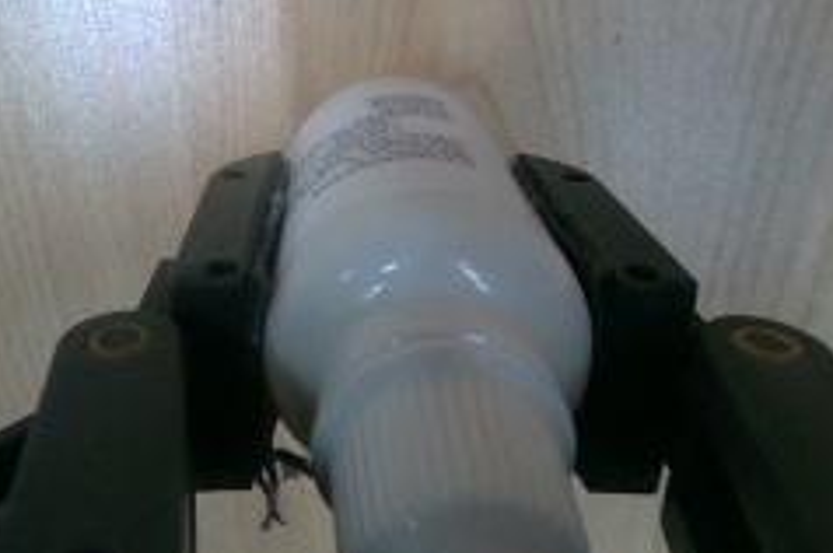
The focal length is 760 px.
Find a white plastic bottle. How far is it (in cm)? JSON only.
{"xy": [428, 330], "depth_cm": 6.6}
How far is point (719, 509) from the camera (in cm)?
6.6
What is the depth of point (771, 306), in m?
0.141
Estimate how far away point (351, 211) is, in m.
0.075
